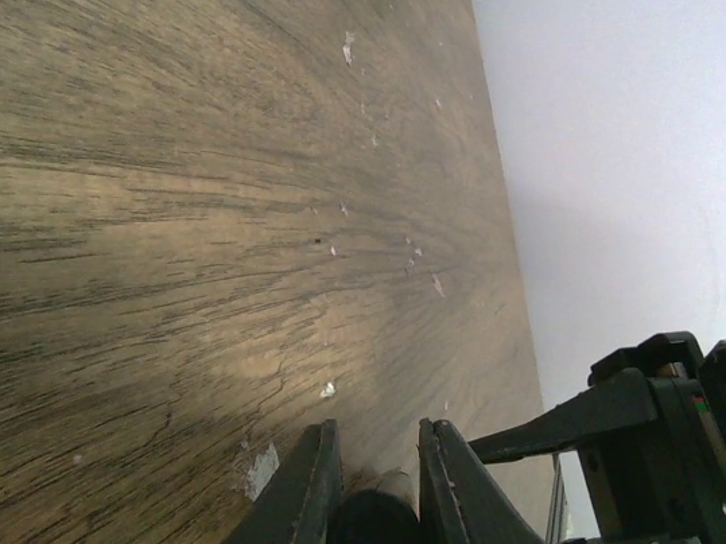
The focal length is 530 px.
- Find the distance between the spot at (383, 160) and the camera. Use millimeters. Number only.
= 270
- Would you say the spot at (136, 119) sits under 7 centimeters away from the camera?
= No
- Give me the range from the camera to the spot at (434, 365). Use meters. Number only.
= 0.292
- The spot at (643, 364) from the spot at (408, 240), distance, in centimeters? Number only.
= 12.9
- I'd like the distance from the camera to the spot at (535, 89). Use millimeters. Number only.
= 721
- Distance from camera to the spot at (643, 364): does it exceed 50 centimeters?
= No
